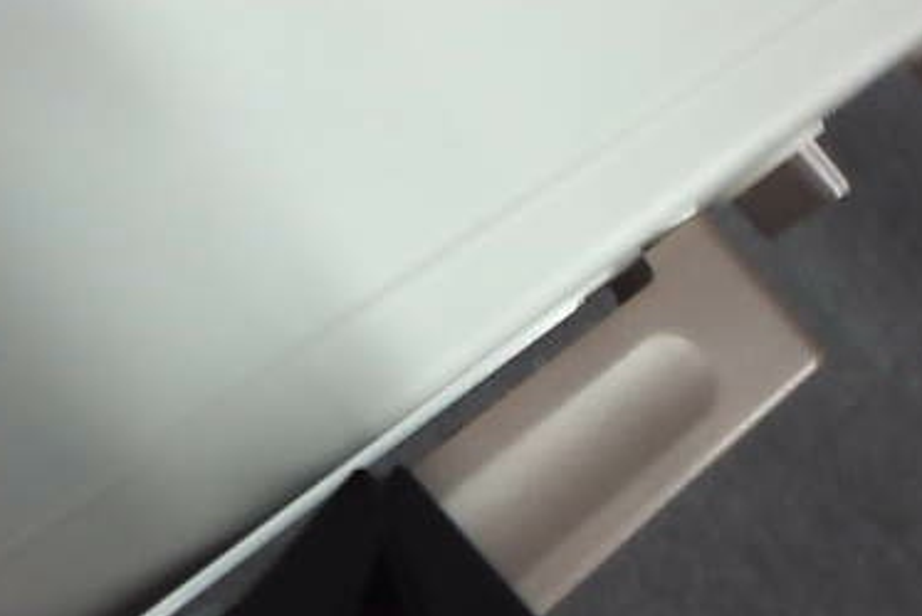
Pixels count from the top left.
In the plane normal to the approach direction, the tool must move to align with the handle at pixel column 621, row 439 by one inch right and zero inches up.
